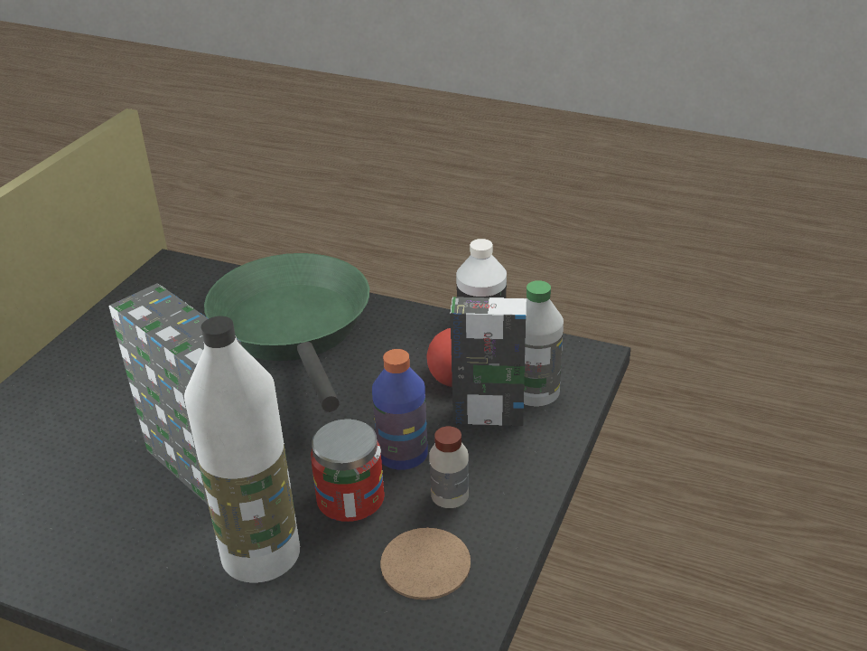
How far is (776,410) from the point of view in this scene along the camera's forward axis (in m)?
2.714

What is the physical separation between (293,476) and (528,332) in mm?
338

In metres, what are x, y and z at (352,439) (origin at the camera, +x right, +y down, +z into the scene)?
(-0.091, 0.128, 1.130)

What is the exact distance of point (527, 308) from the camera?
1.251m

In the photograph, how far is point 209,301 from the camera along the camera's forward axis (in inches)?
57.78

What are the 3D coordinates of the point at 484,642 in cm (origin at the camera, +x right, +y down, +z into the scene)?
(5.2, 32.0, 101.8)

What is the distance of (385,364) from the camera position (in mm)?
1162

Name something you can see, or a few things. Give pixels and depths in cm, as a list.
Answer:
- bottle (449, 468): 113.4 cm

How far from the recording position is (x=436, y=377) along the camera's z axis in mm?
1329

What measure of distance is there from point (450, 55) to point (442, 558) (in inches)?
144.17

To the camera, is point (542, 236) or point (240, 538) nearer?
point (240, 538)

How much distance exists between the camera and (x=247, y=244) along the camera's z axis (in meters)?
3.518

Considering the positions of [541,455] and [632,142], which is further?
[632,142]

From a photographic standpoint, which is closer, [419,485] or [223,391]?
[223,391]

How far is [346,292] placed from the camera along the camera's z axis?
1528 mm

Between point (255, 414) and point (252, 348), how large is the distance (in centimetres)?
43.3

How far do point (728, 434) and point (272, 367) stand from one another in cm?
160.8

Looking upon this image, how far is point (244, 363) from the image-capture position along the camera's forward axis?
0.960 m
